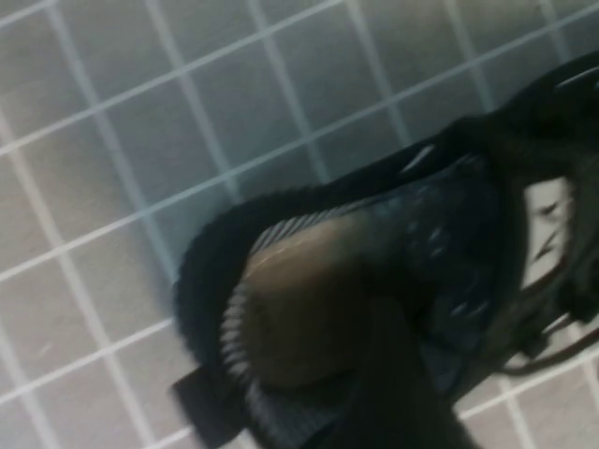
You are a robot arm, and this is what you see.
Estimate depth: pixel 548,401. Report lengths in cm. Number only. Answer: 26.5
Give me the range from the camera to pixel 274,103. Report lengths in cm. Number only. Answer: 24.8
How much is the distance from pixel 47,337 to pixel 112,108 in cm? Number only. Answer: 10.4
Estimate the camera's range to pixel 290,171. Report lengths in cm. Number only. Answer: 25.0
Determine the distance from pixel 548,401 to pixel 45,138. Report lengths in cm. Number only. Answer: 25.6
